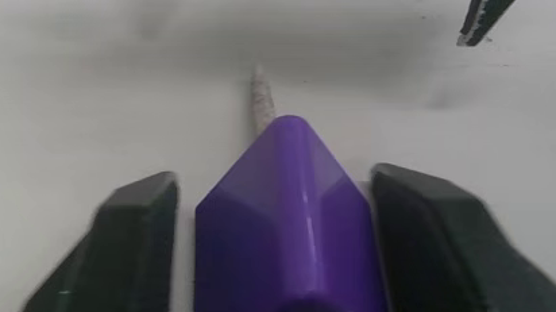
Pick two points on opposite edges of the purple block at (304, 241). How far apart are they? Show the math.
Actual size ≈ 2.9 cm
Edges: (196, 243), (374, 241)
Size in pixels = √((374 - 196)² + (243 - 241)²) = 178 px
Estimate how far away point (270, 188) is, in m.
0.08
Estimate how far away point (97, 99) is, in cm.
12.3
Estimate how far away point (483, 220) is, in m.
0.07
